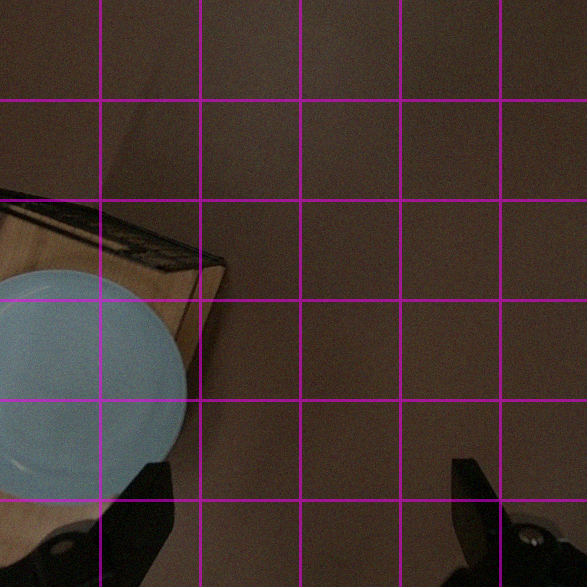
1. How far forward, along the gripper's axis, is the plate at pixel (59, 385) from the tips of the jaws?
Approximately 21.2 cm
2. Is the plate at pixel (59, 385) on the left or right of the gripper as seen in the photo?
Left
